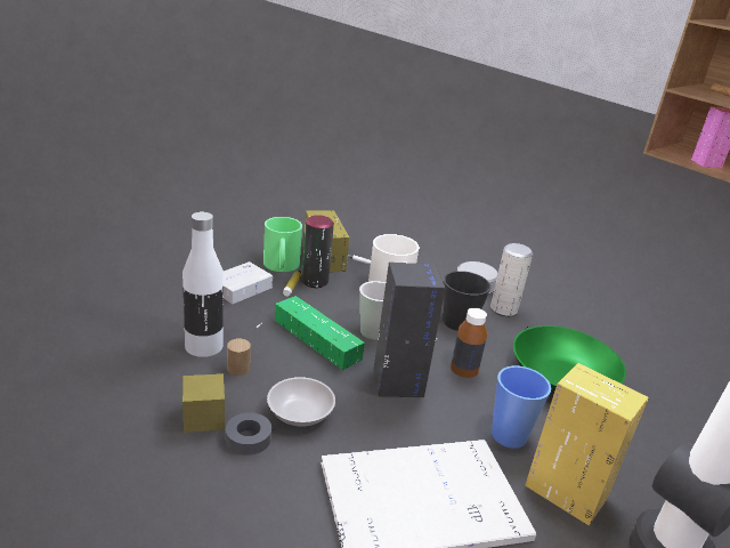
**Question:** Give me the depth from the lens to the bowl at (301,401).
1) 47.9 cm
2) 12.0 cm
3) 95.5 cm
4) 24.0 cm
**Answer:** 3

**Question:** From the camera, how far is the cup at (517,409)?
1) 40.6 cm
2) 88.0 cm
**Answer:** 2

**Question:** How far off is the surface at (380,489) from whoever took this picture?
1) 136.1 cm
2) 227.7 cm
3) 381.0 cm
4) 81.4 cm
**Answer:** 4

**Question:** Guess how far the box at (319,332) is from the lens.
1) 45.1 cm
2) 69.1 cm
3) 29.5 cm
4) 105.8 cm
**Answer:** 4

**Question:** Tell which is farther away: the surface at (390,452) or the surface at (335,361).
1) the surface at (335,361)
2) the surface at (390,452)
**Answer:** 1

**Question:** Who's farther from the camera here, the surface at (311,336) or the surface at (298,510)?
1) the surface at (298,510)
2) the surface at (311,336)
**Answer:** 2

